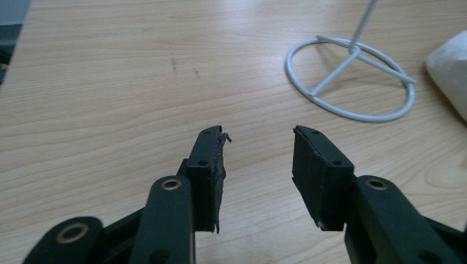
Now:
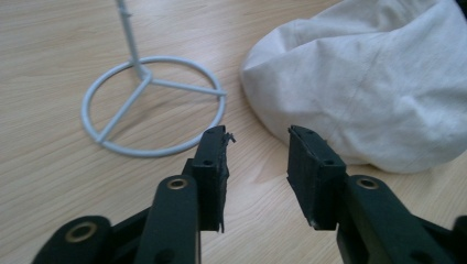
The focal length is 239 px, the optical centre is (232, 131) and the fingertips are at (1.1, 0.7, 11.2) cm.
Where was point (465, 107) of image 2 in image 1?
out of view
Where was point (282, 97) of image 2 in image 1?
out of view
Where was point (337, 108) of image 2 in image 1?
out of view
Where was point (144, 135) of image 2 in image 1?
[345, 101]
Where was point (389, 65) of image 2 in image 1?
out of view
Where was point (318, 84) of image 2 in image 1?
out of view
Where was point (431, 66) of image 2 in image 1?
out of view
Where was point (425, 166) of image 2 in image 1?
out of view
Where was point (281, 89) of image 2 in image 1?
out of view
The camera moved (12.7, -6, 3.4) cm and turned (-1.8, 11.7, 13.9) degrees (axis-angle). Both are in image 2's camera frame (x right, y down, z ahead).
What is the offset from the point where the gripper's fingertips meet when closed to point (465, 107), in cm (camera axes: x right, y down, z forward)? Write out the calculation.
Match in image 1: out of view, so can't triangulate
Depth by eye ≈ 17.3 cm
Right of the camera = (x - centre x) · depth / focal length = (465 - 232) · 17.3 / 239 = 16.9 cm
Down from the camera = (y - centre y) · depth / focal length = (107 - 131) · 17.3 / 239 = -1.7 cm
Offset = (right, down, depth) - fingertips = (16.9, -1.7, 17.3) - (1.1, 0.7, 11.2) = (15.8, -2.4, 6.1) cm
Between the fingers? no
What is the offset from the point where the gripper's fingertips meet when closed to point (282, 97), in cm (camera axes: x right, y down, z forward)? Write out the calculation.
Match in image 1: out of view, so can't triangulate
Depth by eye ≈ 19.8 cm
Right of the camera = (x - centre x) · depth / focal length = (282 - 232) · 19.8 / 239 = 4.1 cm
Down from the camera = (y - centre y) · depth / focal length = (97 - 131) · 19.8 / 239 = -2.8 cm
Offset = (right, down, depth) - fingertips = (4.1, -2.8, 19.8) - (1.1, 0.7, 11.2) = (3.0, -3.5, 8.6) cm
Between the fingers? no
